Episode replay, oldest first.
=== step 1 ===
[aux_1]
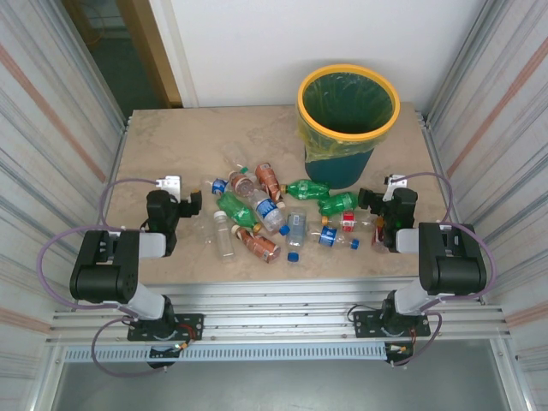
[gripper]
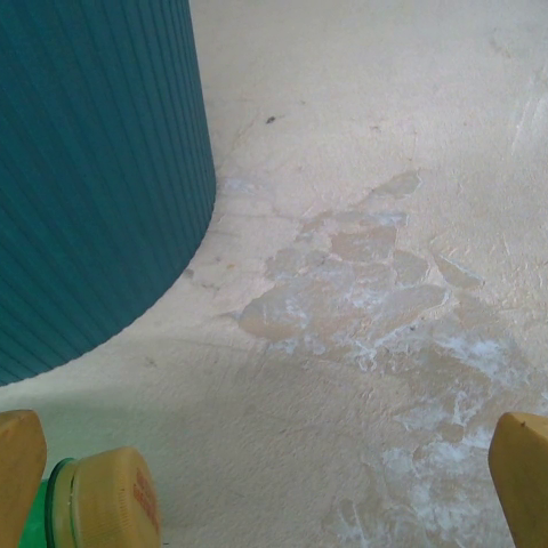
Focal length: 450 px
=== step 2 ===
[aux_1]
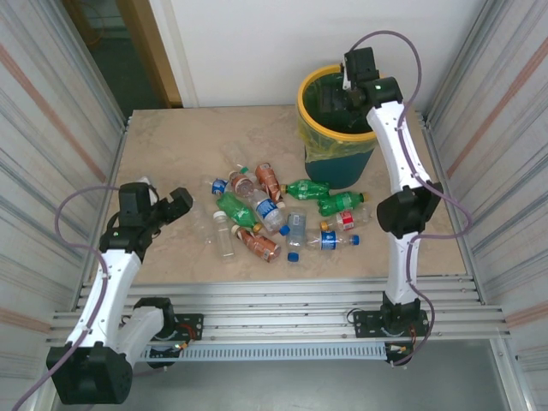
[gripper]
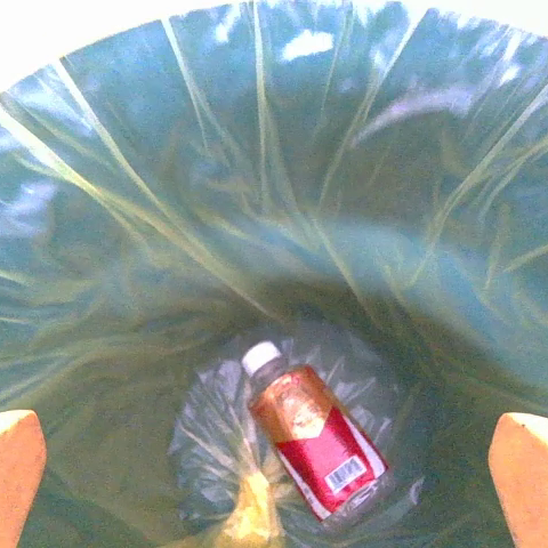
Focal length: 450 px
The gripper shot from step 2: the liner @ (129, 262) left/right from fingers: Left 0.058 meters
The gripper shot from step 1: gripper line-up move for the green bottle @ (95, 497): Left 0.040 meters, down 0.021 meters
